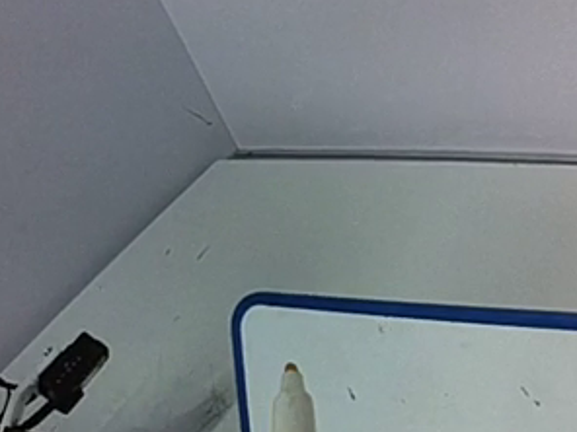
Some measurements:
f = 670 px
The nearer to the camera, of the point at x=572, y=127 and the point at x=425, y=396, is the point at x=425, y=396.
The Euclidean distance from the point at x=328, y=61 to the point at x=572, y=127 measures 31.2 cm.
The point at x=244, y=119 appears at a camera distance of 101.0 cm.
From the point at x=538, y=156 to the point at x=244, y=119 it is 46.8 cm.
